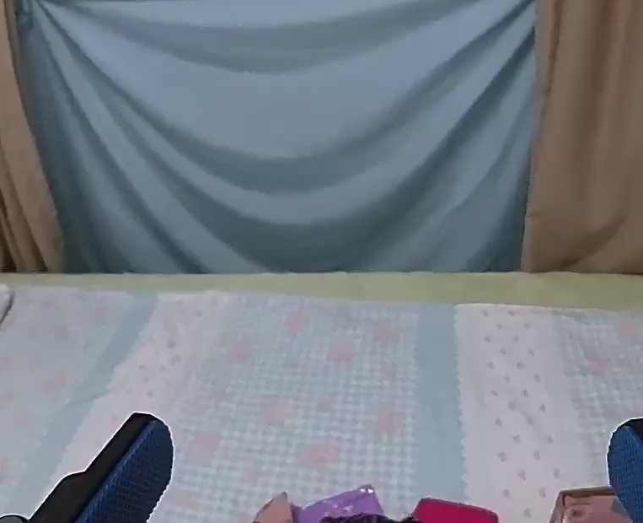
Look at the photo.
- viewer distance to the blue sheet @ (282, 118): 111.0 cm
- farther from lens, the spot at pixel (138, 151) or the bed @ (307, 364): The spot at pixel (138, 151)
